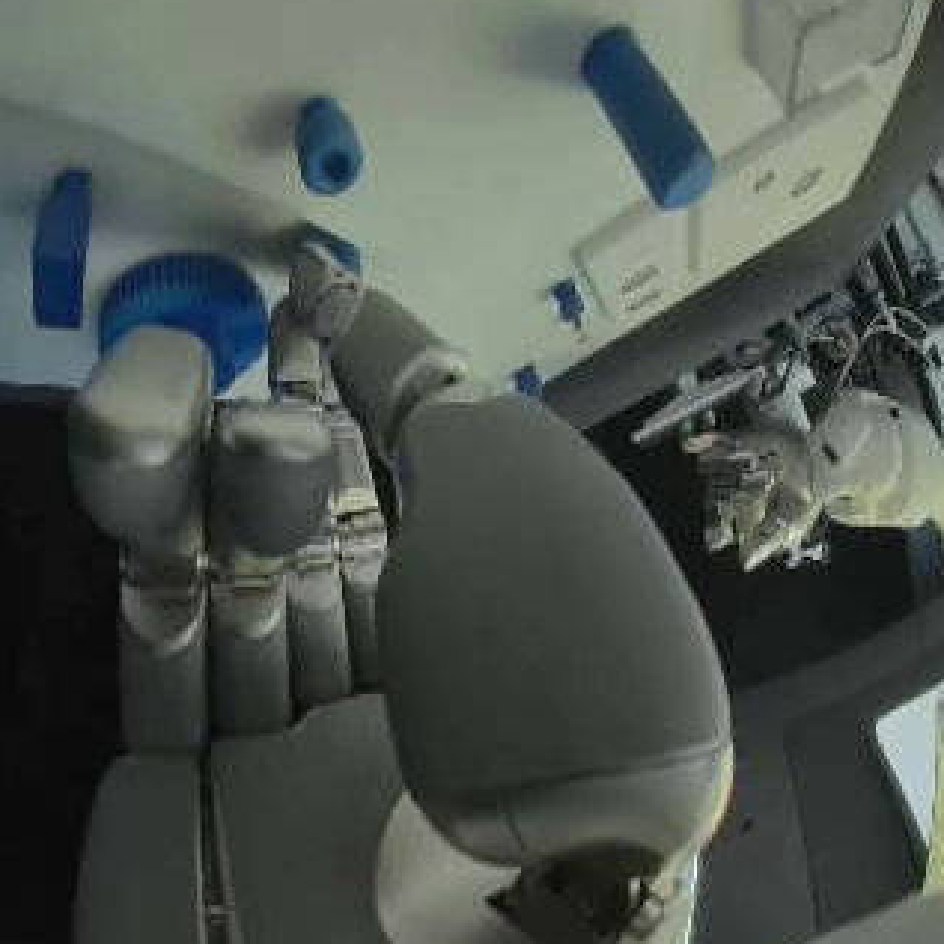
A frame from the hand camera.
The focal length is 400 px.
### How long is the peg from one end to the other? Round it.
0.02 m

